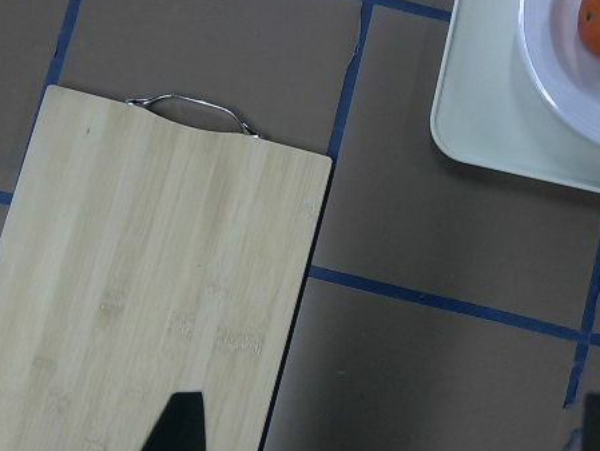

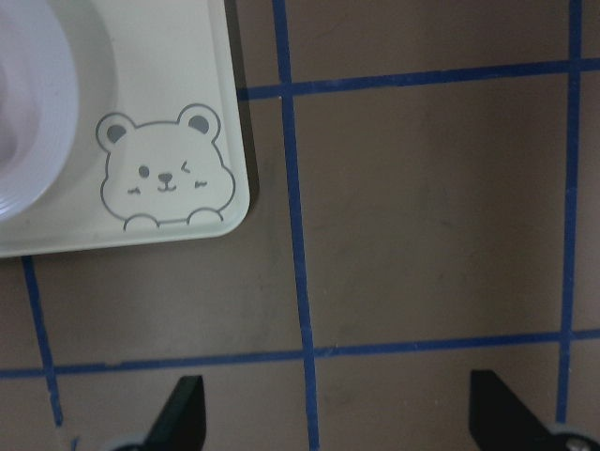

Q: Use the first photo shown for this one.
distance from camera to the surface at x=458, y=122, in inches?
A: Roughly 20.3 inches.
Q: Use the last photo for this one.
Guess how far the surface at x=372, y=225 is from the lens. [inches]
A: It's 14.9 inches away.
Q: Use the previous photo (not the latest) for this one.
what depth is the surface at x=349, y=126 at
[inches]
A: That's 20.4 inches.
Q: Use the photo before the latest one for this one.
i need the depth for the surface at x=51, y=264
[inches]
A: Around 20.1 inches.
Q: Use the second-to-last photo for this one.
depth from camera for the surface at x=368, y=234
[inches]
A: The camera is 20.3 inches from the surface at x=368, y=234.
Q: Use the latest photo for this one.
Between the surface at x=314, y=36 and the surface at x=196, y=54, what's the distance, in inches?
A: Roughly 3.8 inches.
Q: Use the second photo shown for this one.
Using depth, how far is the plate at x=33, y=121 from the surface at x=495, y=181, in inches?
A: It comes to 15.5 inches.
